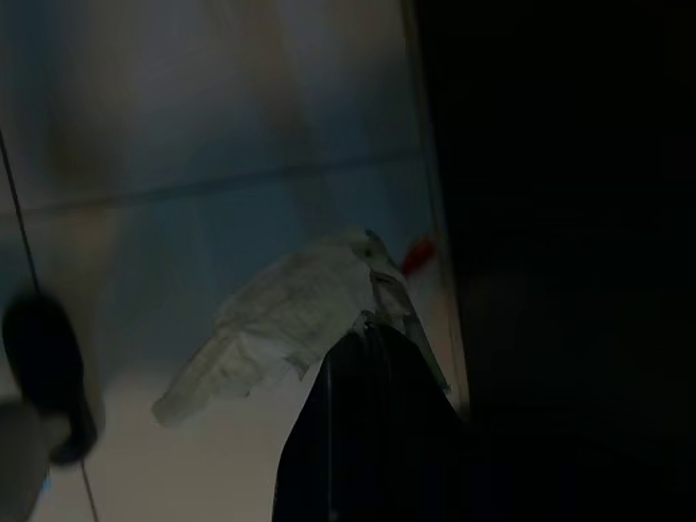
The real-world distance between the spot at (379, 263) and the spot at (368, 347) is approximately 4.6 centimetres.
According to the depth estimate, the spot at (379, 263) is 14.3 centimetres from the camera.
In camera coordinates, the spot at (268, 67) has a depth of 58.5 centimetres.
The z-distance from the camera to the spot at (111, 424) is 58.5 centimetres.
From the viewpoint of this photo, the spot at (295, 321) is 13.7 centimetres away.
